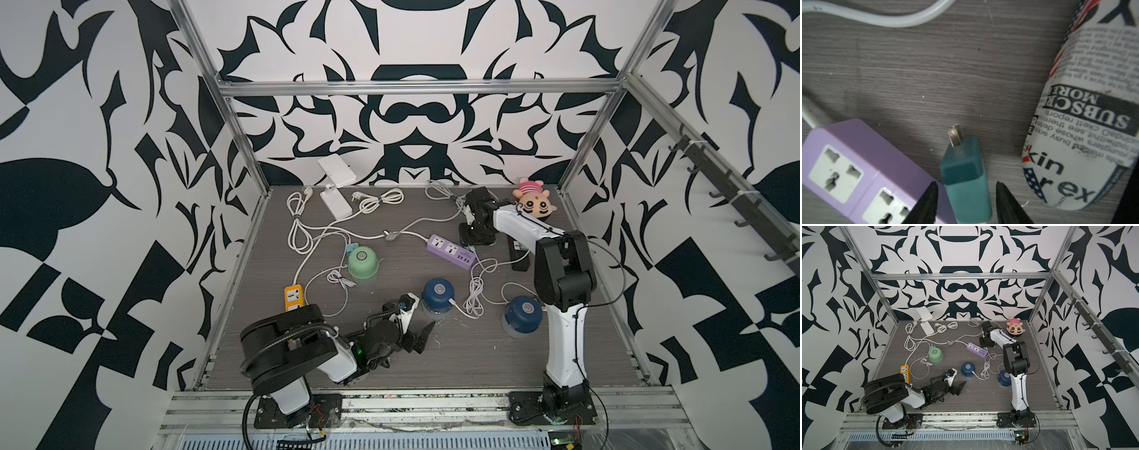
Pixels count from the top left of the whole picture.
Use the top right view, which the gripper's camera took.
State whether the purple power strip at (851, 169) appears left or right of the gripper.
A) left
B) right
A) left
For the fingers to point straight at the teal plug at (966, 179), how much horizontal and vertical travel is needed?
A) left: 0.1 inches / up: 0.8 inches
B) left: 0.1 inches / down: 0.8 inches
A) left: 0.1 inches / up: 0.8 inches
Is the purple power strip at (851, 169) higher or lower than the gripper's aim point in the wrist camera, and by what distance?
Up: 0.5 inches
